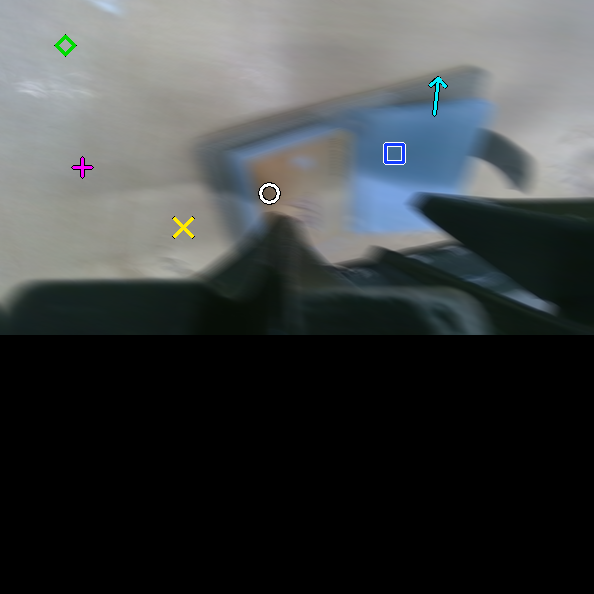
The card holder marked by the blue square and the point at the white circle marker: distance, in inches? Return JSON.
{"answer_in": 2.9}
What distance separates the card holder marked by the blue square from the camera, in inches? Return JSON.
{"answer_in": 6.9}
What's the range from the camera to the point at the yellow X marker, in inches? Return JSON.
{"answer_in": 6.7}
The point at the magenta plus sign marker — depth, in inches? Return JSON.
{"answer_in": 5.3}
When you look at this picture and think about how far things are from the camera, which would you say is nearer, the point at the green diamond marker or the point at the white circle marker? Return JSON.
{"answer": "point at the green diamond marker"}
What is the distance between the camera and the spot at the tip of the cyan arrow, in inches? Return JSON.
{"answer_in": 6.6}
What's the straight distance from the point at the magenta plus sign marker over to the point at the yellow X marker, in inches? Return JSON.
{"answer_in": 2.3}
